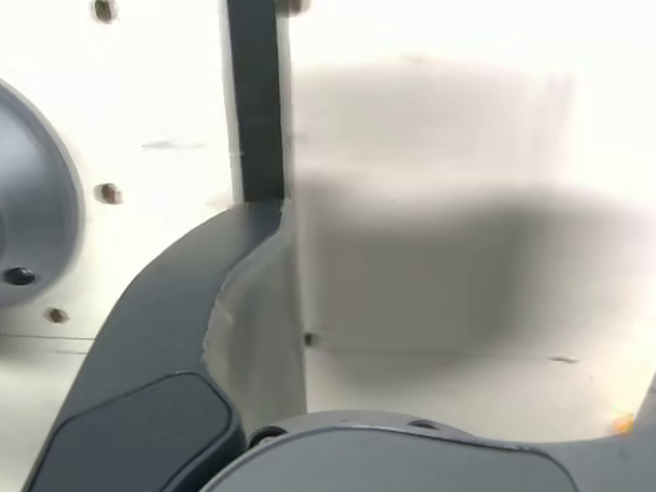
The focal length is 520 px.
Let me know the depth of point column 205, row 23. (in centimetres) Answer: It's about 17.2 centimetres away.
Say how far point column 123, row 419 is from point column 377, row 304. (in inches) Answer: I get 6.3 inches.
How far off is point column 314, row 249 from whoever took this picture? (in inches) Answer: That's 8.3 inches.
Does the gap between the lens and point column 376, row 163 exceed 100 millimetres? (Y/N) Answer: Y
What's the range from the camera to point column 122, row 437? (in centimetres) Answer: Depth: 6.6 centimetres.
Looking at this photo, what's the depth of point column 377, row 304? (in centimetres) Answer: Maybe 22.1 centimetres.
